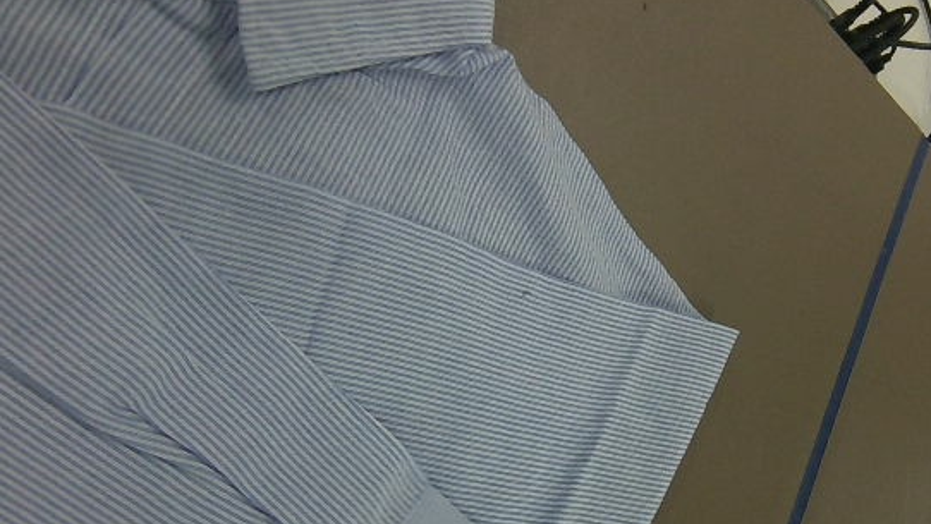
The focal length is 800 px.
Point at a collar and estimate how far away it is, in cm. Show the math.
Pixel: (311, 18)
Endpoints: (239, 25), (492, 25)
Span in the image = 492 - 239 = 253 px
Actual span: about 9.5 cm
Depth = focal length * actual span / span in the image = 800 * 9.5 / 253 = 30.0 cm
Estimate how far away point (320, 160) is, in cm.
28.8
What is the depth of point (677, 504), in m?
0.395
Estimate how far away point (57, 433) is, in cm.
24.3
